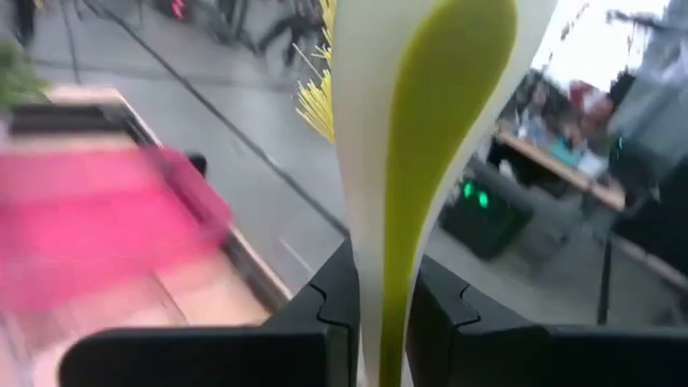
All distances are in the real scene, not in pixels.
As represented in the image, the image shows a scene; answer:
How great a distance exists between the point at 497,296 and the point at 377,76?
2455mm

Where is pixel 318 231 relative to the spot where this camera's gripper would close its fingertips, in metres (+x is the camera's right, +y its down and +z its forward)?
(-0.167, 0.196, 1.970)

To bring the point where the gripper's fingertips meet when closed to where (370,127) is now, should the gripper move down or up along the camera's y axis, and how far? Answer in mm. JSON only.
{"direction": "up", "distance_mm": 32}

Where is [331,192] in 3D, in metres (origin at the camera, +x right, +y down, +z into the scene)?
(-0.096, -0.019, 2.515)

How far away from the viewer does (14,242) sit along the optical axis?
381 mm

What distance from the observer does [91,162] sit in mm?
474

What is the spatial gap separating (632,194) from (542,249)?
2.658ft

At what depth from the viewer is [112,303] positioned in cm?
38.1

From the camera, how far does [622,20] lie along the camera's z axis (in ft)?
8.59

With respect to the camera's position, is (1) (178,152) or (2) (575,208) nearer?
(1) (178,152)

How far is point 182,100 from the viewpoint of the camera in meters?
2.70

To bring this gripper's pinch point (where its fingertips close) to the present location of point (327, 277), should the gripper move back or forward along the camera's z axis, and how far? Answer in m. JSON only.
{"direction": "back", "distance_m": 0.031}

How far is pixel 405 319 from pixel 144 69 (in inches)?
133.73

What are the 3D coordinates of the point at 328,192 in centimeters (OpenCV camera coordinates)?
(-11.8, -1.9, 249.2)

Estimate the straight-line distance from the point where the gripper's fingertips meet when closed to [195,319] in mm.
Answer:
380

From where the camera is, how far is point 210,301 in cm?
43.7

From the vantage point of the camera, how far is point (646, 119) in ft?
8.23

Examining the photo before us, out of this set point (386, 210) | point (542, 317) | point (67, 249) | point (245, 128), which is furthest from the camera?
point (245, 128)

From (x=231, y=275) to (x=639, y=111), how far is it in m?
3.18

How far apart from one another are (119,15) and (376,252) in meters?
4.49

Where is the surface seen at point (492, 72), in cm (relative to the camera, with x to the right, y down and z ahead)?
(2.6, -2.2, 6.2)

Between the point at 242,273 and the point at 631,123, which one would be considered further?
the point at 631,123

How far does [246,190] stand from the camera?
2.10 metres

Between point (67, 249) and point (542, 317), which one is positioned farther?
point (542, 317)

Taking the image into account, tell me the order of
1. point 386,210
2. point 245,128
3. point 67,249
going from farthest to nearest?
point 245,128, point 67,249, point 386,210

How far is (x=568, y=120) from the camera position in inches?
106.89

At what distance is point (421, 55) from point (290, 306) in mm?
52
